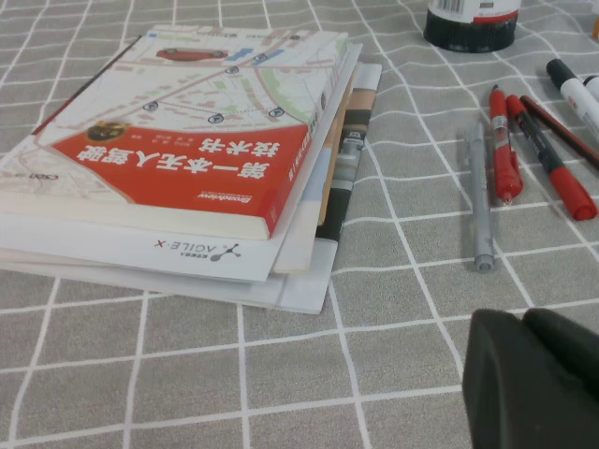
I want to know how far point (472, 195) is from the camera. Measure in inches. 13.9
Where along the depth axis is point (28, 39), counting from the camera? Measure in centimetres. 57.6
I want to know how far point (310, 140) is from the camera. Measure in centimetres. 36.5
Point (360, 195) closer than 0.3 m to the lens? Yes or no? no
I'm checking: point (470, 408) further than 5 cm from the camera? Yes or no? yes
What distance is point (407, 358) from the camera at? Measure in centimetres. 26.3
